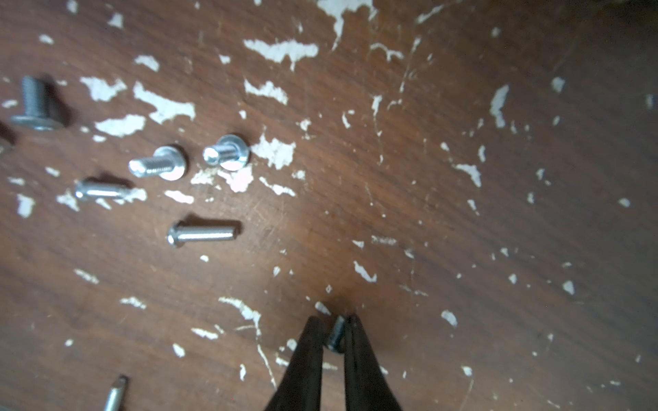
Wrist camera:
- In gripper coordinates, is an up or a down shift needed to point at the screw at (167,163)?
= up
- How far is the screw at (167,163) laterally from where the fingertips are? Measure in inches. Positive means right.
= -2.3
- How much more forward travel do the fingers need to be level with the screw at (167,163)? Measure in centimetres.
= 1.5
